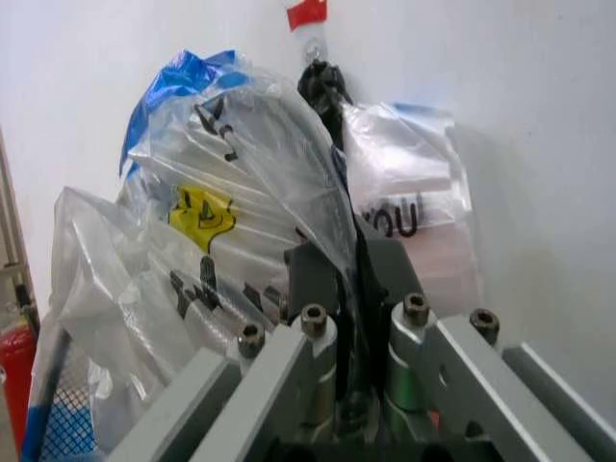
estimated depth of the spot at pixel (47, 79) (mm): 656
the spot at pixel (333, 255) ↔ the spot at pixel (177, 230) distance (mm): 96
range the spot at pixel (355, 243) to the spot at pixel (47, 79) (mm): 820
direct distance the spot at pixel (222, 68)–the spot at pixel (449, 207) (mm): 274
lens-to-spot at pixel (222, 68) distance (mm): 170
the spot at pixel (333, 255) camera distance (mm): 113
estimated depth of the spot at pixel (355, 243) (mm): 118
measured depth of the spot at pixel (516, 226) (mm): 374
